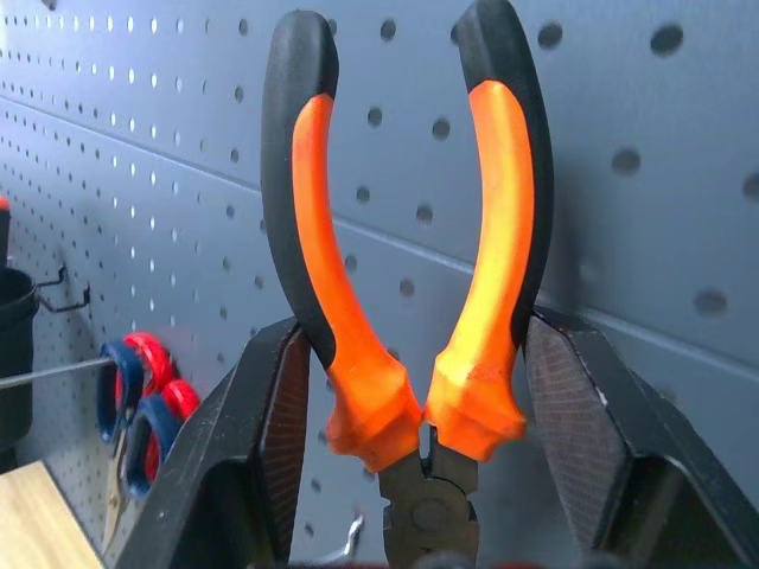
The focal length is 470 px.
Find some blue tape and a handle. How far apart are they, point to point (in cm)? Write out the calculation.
Blue tape: at (112, 417), depth: about 26.0 cm
Handle: at (375, 421), depth: about 8.8 cm
Offset in the image plane: about 15.6 cm
Depth offset = 26.0 - 8.8 = 17.2 cm
Distance = sqrt(offset in the image plane^2 + depth offset^2) = sqrt(15.6^2 + 17.2^2) = 23.2 cm
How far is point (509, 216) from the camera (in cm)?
8.6
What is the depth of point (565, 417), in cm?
7.9
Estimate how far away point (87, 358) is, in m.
0.349
